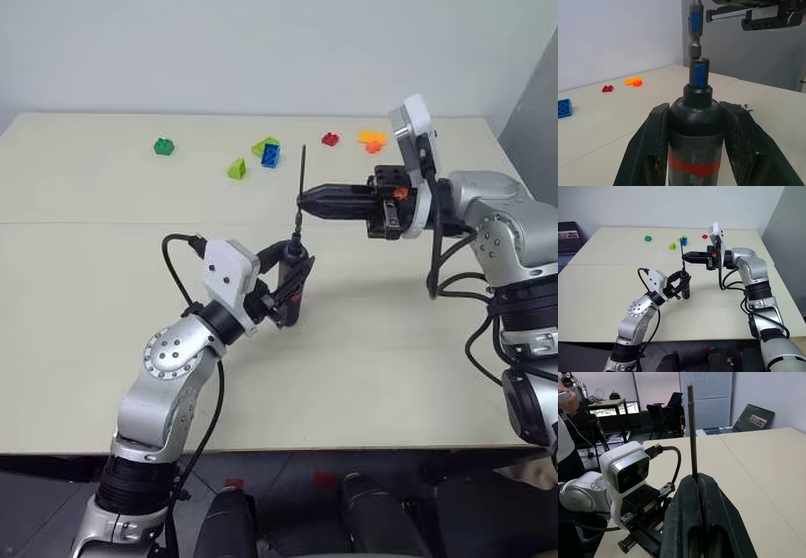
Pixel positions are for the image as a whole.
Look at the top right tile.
[request] distance from camera to the electric screwdriver at (696,128)?
[reply] 7.6 centimeters.
[request] quick q: the spot at pixel (744,101) farther from cam than the spot at pixel (691,17)? Reply YES or NO.
[reply] YES.
[request] I'm trying to figure out if the spot at pixel (673,59) or the spot at pixel (683,109) is closer to the camera. Which?
[reply] The spot at pixel (683,109).
[request] How far does the camera sit from the spot at pixel (681,128)?
[reply] 7.9 centimeters.
[request] How far is the electric screwdriver at (696,128) away from the spot at pixel (744,101)?
[reply] 39.2 centimeters.
[request] how far away is the spot at pixel (730,77) from the camera in this shot
[reply] 63.4 centimeters.
